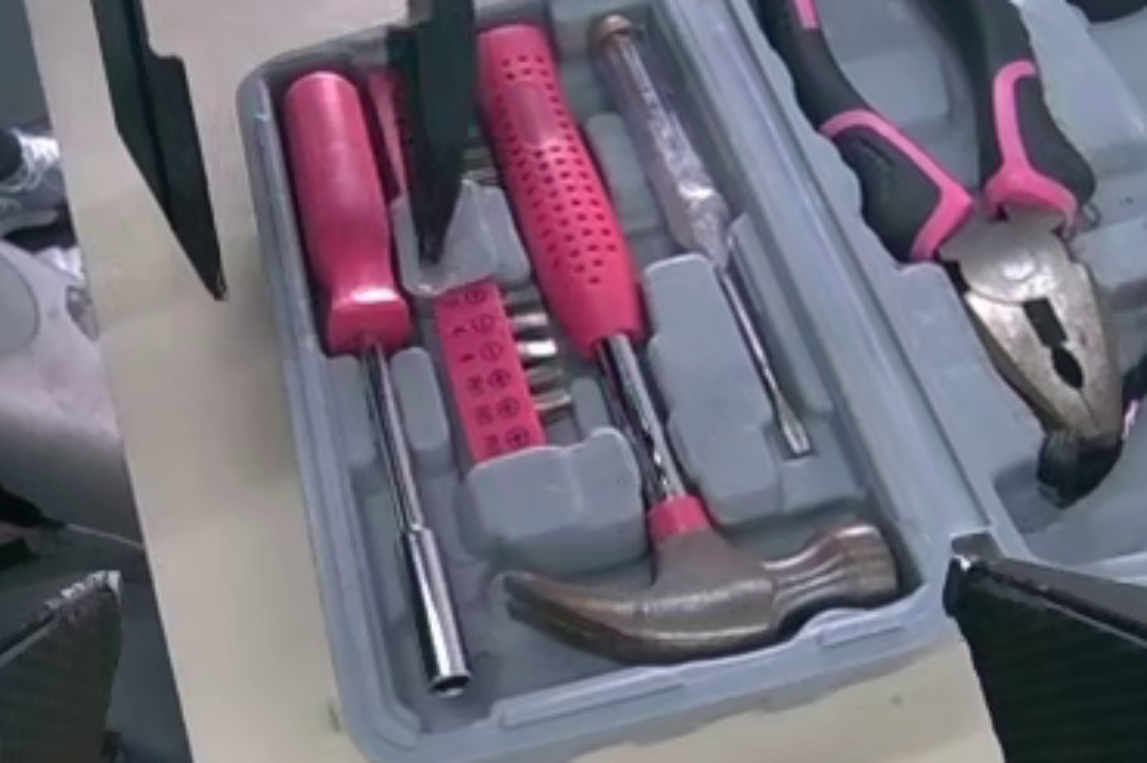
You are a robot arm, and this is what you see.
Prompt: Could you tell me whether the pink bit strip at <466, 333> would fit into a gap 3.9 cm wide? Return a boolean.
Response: true

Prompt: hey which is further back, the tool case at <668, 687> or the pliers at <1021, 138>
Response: the pliers

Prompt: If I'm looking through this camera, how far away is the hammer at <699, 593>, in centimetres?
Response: 24.1 cm

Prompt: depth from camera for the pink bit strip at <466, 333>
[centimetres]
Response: 27.9 cm

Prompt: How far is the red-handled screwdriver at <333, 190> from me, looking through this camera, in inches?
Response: 11.8 in

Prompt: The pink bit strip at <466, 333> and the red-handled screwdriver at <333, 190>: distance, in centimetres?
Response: 5.3 cm

